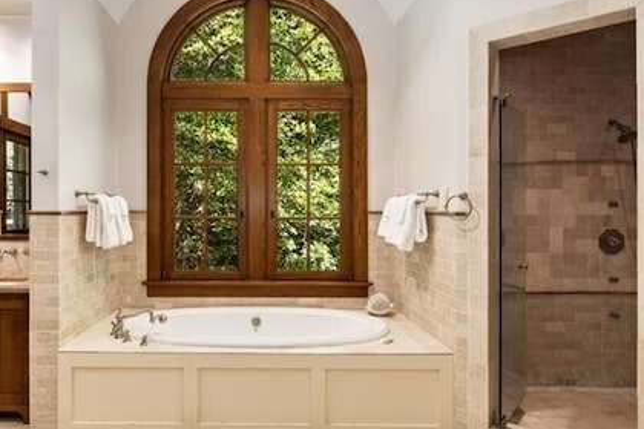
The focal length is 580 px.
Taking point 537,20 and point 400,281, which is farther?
point 400,281

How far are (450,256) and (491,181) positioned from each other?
490 millimetres

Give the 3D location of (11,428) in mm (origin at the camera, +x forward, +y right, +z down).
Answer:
(3226, -1840, 1270)

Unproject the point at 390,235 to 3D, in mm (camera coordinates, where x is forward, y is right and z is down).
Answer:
(3801, 431, 134)

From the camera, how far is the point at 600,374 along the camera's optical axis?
4.38m

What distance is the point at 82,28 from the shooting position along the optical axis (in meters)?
3.53

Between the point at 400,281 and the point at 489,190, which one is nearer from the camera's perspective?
the point at 489,190

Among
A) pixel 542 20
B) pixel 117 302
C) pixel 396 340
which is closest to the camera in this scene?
pixel 542 20

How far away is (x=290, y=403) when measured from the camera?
3.26 metres

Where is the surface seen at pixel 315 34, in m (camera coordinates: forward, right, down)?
(4.53, -0.06, -1.41)

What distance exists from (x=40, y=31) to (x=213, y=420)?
96.4 inches

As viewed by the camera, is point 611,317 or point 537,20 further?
point 611,317

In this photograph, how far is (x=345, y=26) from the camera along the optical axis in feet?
14.7

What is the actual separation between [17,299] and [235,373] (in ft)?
4.54

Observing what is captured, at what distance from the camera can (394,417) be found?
331cm

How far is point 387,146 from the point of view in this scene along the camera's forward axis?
14.7 ft

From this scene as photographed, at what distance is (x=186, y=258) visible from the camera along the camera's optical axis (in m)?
4.39

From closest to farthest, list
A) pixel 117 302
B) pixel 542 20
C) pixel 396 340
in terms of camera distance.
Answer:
pixel 542 20
pixel 396 340
pixel 117 302

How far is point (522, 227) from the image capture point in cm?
374

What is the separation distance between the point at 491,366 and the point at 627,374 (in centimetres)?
172

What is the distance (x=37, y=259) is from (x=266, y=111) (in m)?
2.04

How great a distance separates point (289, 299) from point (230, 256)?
564mm

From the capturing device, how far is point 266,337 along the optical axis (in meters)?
4.17
